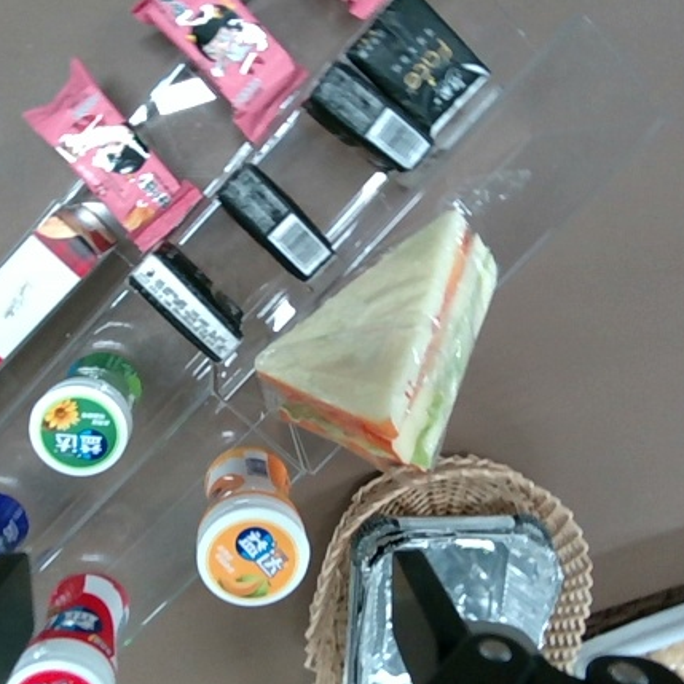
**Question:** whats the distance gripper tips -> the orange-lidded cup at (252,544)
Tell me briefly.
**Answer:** That's about 14.7 centimetres.

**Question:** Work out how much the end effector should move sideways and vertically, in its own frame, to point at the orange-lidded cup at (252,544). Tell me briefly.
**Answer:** It's 0.7 centimetres to the right and 6.0 centimetres down.

